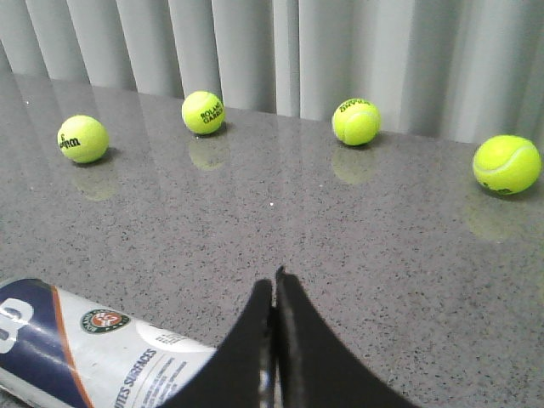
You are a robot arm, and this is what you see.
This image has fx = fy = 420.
how far apart pixel (436, 371) and pixel (59, 59)
A) 1019mm
B) 2038mm
A) 1019mm
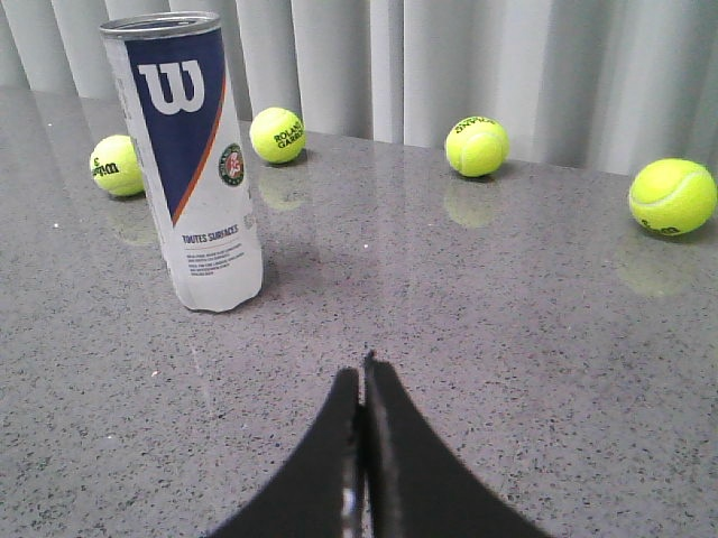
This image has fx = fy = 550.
how far apart pixel (552, 111) and pixel (250, 107)
A) 468mm
B) 1510mm
C) 1022mm
D) 692mm
A) 468mm
